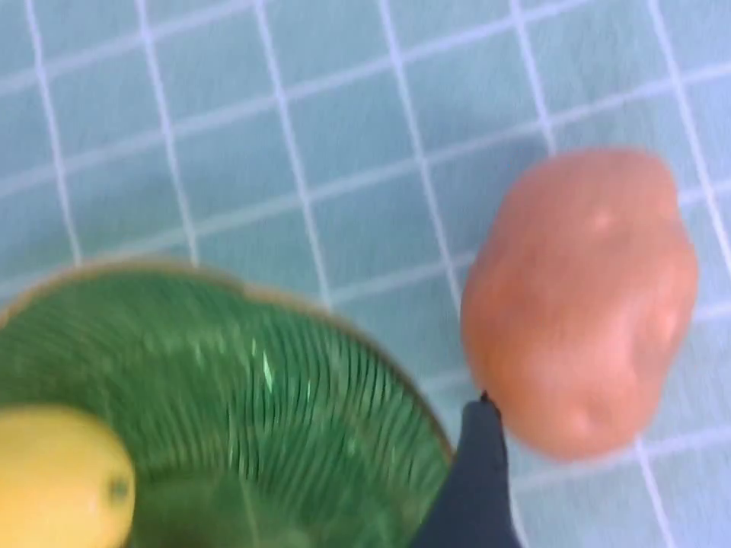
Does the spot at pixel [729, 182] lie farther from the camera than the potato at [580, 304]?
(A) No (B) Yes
B
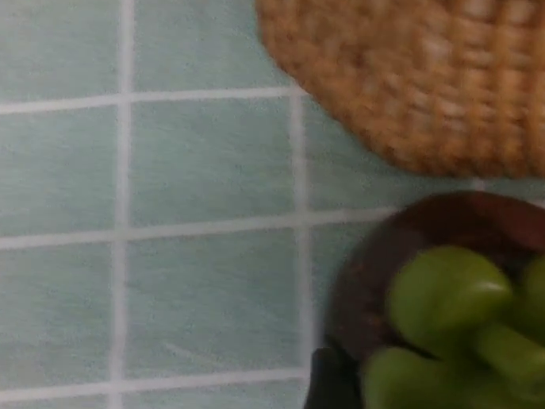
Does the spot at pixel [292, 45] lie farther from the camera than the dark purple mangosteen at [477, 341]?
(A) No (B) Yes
B
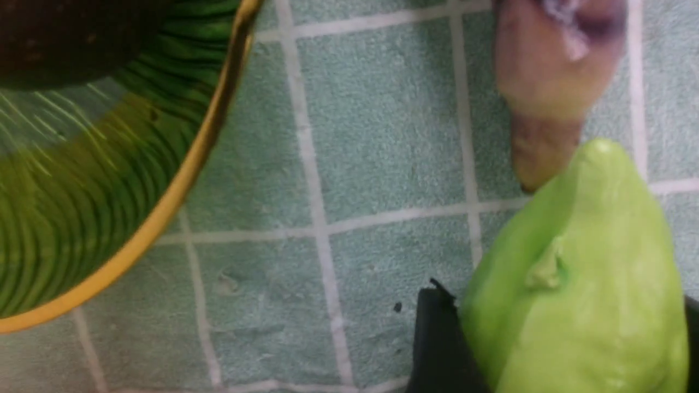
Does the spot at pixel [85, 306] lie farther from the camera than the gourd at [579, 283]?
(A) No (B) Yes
B
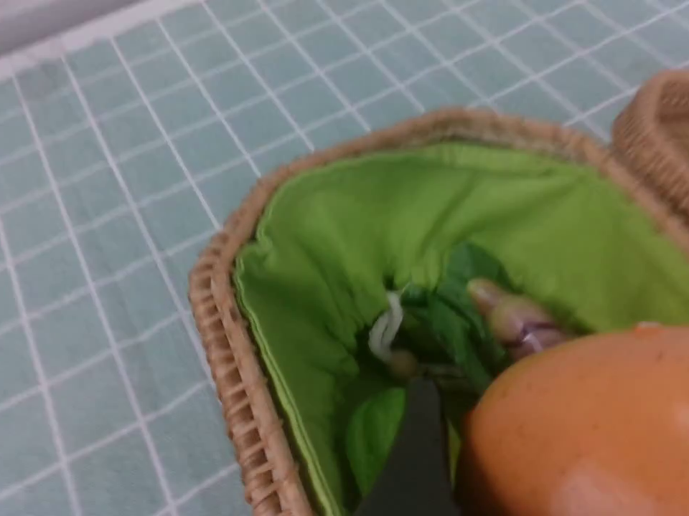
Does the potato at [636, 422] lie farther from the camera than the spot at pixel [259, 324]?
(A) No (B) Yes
A
